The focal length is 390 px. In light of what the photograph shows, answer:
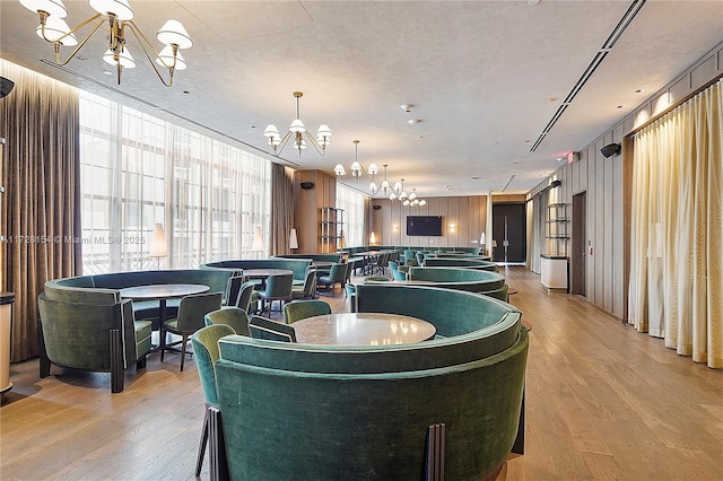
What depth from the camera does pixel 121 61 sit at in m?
2.77

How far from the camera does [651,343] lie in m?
5.05

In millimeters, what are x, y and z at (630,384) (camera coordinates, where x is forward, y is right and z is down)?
(3699, 2544, 1360)

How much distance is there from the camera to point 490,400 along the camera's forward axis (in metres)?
1.71

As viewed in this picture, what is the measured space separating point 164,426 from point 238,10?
129 inches

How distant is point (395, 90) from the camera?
4.95m

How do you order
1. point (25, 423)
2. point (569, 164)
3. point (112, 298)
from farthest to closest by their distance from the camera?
point (569, 164)
point (112, 298)
point (25, 423)

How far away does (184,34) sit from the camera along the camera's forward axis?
2771 millimetres

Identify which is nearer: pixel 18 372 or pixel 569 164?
pixel 18 372

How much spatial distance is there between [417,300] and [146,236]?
4647 millimetres

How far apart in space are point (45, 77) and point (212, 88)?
6.13 feet

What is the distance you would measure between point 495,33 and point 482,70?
83 centimetres

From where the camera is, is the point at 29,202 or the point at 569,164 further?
the point at 569,164

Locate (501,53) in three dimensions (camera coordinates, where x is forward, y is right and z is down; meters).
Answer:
(3.94, 1.40, -1.88)

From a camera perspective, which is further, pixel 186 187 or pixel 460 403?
pixel 186 187

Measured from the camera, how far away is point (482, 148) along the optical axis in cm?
844

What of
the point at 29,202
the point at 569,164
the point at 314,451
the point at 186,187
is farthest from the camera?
the point at 569,164

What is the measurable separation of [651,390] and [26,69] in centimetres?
726

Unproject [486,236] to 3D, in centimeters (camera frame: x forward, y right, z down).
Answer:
(1788, 569, -18)

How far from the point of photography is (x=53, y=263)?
462cm

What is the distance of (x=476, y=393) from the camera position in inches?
64.9

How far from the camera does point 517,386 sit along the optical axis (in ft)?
6.34

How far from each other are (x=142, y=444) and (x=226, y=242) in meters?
5.85
